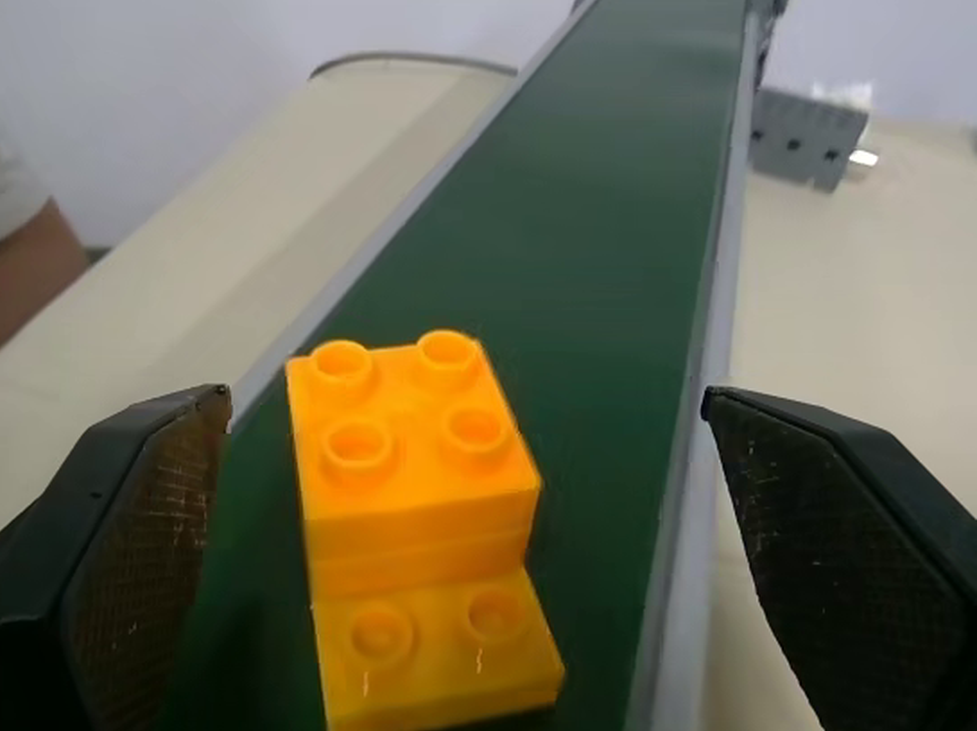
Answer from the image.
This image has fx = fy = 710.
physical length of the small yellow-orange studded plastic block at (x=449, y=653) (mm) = 30
